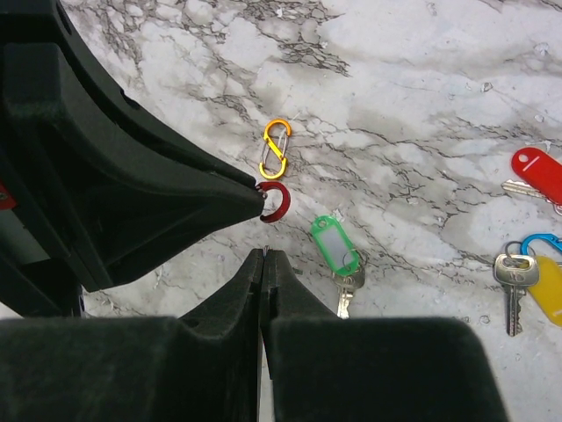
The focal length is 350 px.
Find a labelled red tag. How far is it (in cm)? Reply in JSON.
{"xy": [533, 164], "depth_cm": 23.3}
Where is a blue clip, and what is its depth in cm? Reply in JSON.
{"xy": [525, 242], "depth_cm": 22.5}
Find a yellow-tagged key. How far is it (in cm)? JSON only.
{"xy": [547, 290], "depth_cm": 21.6}
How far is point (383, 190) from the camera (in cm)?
25.9
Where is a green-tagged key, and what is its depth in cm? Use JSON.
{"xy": [340, 254], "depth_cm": 25.5}
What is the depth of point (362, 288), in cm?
25.1
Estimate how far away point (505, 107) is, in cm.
24.6
